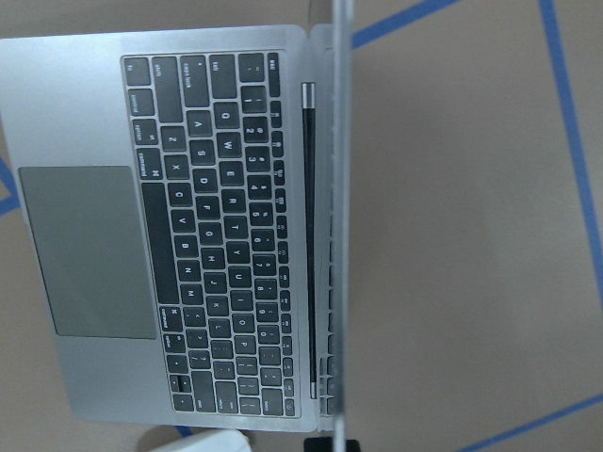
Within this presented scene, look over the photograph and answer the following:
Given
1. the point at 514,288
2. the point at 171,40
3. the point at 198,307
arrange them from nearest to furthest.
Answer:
the point at 171,40, the point at 198,307, the point at 514,288

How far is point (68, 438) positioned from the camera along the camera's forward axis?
382 millimetres

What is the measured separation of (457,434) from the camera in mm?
428

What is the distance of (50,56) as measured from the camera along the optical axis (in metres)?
0.26

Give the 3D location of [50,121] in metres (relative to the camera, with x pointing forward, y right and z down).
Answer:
(0.268, -0.154, -0.066)

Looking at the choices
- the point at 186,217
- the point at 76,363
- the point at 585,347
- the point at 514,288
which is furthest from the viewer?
the point at 585,347

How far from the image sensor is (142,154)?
0.27m

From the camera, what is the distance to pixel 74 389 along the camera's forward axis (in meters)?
0.34

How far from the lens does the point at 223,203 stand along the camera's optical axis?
0.898 ft

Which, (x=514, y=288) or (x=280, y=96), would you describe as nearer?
(x=280, y=96)

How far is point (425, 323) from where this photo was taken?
38.0cm

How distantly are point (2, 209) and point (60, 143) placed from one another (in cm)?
7.8

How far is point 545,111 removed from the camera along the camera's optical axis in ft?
1.06

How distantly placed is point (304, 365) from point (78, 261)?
0.566ft

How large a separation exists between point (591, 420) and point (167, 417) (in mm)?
406

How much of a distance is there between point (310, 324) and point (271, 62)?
0.17 m

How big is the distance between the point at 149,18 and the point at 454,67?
0.21m

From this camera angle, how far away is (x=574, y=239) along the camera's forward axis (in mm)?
361

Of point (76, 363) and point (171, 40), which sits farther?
point (76, 363)

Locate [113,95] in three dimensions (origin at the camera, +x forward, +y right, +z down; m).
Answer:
(0.259, -0.112, -0.079)

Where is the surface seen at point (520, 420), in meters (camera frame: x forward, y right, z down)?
(0.426, 0.214, 0.188)

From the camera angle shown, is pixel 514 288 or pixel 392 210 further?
pixel 514 288

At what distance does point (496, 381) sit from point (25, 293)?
408 millimetres
